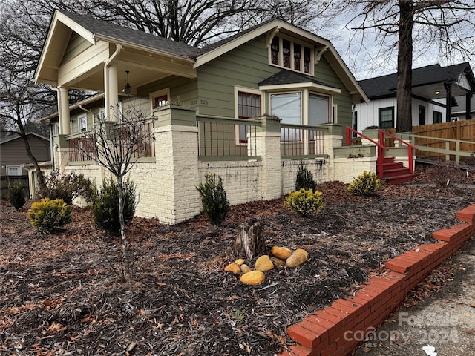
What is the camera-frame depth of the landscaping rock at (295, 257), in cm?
348.1
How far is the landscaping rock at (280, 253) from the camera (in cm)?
362.5
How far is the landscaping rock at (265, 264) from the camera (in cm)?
338.7
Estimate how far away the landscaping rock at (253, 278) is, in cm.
313.1
